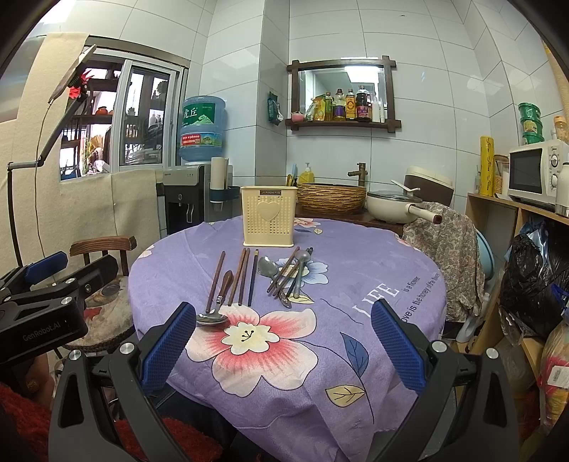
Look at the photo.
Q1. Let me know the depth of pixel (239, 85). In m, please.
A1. roughly 1.077 meters

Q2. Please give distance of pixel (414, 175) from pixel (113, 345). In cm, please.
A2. roughly 139.1 centimeters

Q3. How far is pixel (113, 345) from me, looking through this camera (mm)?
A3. roughly 321 millimeters

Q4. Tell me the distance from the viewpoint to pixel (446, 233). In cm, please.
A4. roughly 77.5 centimeters

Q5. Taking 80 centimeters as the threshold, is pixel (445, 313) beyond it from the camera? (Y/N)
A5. N

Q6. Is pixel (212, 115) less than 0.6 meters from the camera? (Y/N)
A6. N

